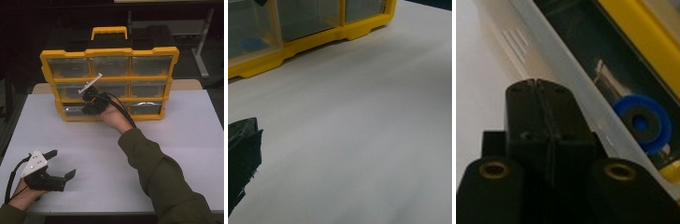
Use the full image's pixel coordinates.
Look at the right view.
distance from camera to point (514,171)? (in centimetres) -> Maybe 7.3 cm.
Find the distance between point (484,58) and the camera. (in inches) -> The camera is 8.8 in from point (484,58).
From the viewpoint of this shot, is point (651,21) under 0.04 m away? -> Nope
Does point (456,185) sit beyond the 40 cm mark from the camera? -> Nope
